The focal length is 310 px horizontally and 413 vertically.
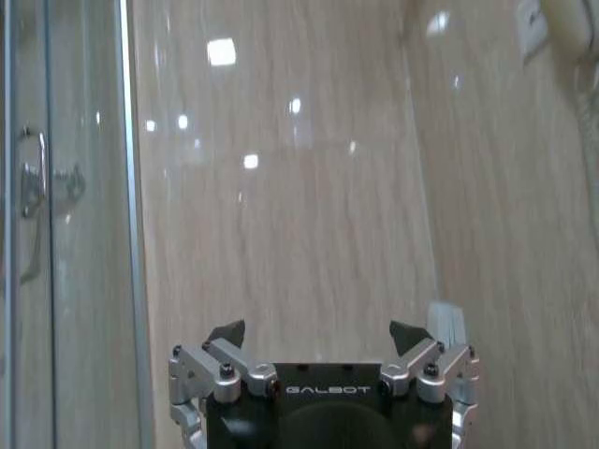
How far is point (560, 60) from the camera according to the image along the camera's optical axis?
23.46 inches

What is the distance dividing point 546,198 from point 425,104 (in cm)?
56.7

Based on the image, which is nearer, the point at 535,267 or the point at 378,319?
the point at 535,267

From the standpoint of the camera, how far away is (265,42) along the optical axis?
3.985 feet

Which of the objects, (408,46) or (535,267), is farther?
(408,46)

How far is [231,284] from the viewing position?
1.099 metres

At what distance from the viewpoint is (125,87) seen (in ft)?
3.673

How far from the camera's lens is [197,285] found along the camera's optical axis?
1091mm

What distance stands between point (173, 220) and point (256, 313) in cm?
40.1

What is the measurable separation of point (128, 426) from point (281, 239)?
0.700 m

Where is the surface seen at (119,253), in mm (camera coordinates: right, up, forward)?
(-655, -71, 1071)

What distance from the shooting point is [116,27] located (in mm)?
1125

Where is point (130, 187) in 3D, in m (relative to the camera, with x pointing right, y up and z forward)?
(-0.620, 0.107, 1.081)

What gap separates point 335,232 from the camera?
1.147 metres

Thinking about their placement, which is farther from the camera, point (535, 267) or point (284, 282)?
point (284, 282)

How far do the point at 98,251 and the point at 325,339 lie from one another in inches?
32.98

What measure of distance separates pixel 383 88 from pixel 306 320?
750 mm

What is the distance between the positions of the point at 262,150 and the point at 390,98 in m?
0.536

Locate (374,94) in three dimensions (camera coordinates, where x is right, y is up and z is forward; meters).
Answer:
(0.286, 0.402, 1.218)

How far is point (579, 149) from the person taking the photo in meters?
0.570

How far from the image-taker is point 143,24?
1189 millimetres
